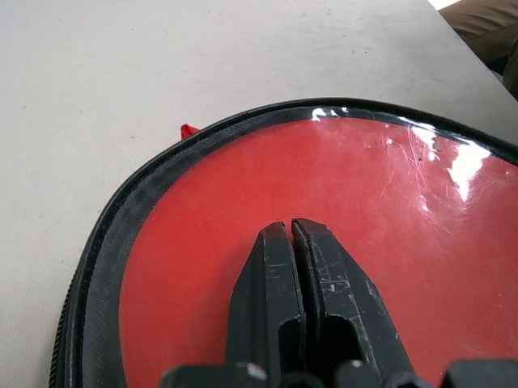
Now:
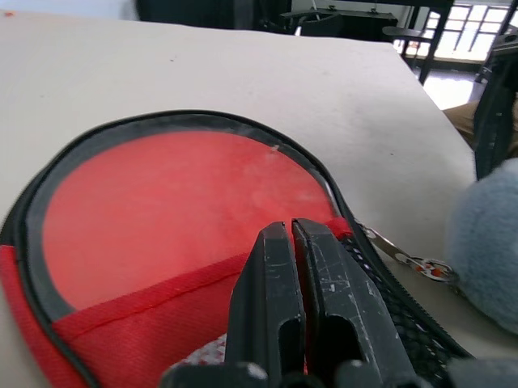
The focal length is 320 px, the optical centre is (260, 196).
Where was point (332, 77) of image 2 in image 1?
out of view
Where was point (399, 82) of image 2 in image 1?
out of view
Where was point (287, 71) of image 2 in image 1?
out of view
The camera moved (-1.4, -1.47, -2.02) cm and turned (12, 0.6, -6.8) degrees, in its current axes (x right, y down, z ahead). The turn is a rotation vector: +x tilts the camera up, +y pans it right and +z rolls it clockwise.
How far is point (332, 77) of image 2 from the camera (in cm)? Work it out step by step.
Match in image 1: out of view, so can't triangulate
Depth ≈ 41.1 cm
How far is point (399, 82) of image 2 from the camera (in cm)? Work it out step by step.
Match in image 1: out of view, so can't triangulate
Depth ≈ 41.1 cm
